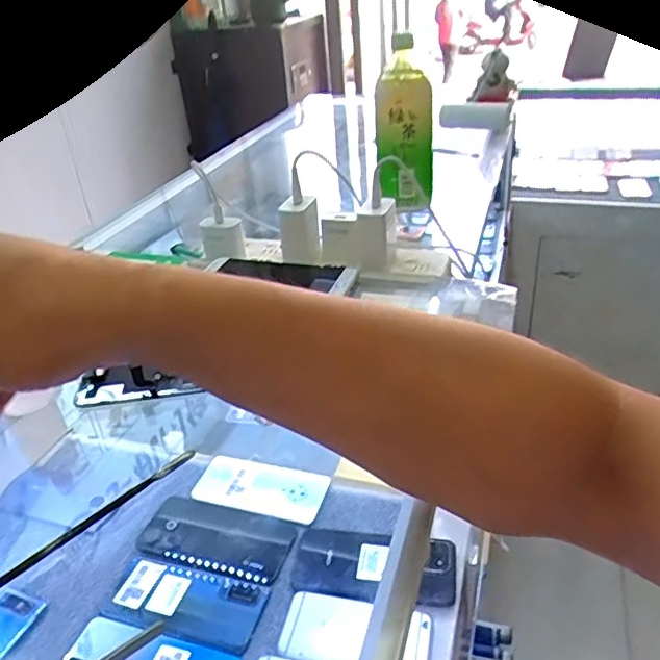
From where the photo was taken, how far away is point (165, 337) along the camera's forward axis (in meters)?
0.27

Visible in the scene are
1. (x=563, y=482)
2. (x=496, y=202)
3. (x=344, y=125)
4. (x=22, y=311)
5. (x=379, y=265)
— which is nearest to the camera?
(x=22, y=311)

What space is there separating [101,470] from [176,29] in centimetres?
195.5

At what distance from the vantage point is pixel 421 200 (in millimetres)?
765

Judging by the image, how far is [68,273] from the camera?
10.10 inches

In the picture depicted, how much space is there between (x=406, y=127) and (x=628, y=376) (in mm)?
1400

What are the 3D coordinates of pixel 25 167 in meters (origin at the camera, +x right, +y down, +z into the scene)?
(-0.969, -0.518, 1.912)

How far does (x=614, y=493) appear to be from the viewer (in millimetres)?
281

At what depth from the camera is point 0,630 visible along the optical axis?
0.57 meters

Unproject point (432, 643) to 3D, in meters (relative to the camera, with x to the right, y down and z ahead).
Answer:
(0.091, 0.280, 0.536)

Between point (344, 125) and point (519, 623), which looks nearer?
point (519, 623)

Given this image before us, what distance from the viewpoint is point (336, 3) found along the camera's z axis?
2393mm

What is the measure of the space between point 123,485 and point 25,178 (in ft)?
5.12

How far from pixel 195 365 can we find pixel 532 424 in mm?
165

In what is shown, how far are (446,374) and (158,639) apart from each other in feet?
1.40

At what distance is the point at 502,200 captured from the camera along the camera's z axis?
1.33 metres

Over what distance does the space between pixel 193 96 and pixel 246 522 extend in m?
2.03

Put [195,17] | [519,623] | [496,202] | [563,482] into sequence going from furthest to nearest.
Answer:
[195,17]
[496,202]
[519,623]
[563,482]

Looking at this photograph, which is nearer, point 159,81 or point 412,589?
point 412,589

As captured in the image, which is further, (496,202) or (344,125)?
(344,125)

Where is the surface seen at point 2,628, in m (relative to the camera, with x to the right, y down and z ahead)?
(-0.313, 0.285, 0.575)

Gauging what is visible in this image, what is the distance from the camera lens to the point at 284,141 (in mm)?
2747

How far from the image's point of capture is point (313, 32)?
7.618 ft
